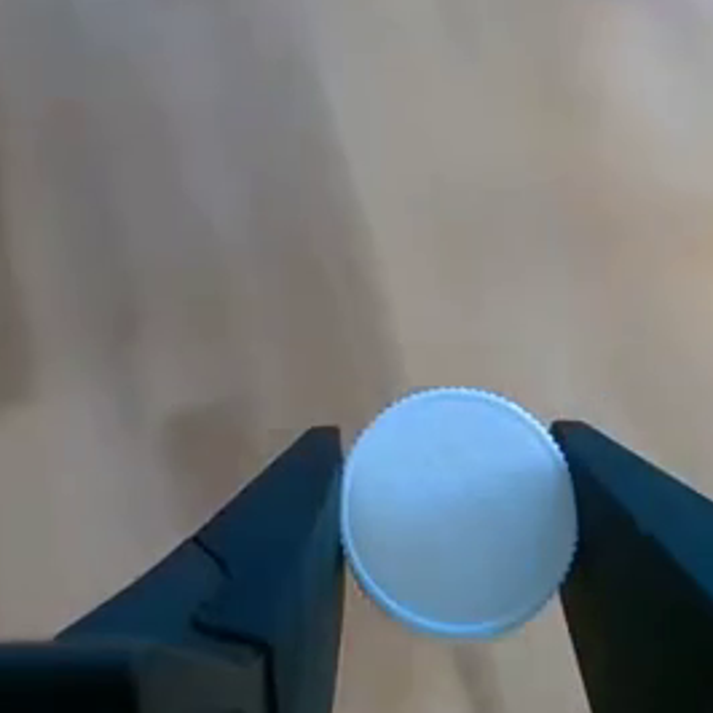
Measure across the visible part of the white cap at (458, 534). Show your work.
True size ≈ 2.6 cm
Edges: (458, 390), (458, 636)
Size in the image = 636 - 390 = 246 px
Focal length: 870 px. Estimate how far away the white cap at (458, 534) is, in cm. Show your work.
Distance = focal length * true size / size in the image = 870 * 2.6 / 246 = 9.2 cm
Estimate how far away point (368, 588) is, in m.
0.089
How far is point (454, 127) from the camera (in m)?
0.256
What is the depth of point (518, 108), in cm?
26.1
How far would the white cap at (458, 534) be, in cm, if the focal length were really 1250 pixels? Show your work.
Distance = focal length * true size / size in the image = 1250 * 2.6 / 246 = 13.2 cm
